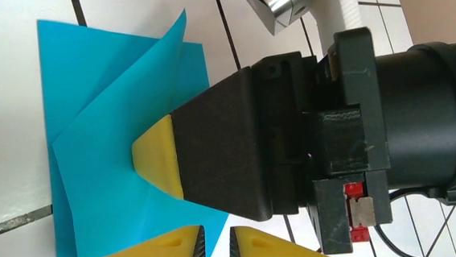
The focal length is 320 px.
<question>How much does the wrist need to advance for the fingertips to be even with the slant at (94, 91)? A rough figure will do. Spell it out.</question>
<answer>Seventy-four millimetres</answer>
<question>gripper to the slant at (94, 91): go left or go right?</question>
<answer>Left</answer>
